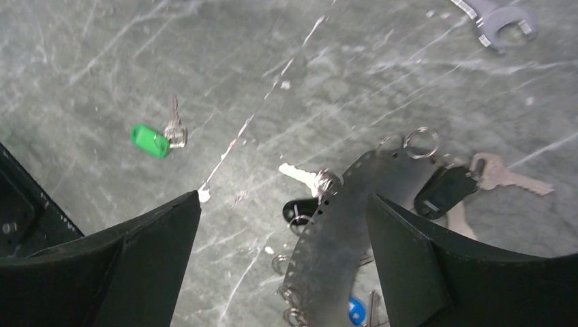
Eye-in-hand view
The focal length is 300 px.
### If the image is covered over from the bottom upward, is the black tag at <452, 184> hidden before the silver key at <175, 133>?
yes

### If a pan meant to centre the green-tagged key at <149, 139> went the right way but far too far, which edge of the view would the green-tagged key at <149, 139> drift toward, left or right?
right

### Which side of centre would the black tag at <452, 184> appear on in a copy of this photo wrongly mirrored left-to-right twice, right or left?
right

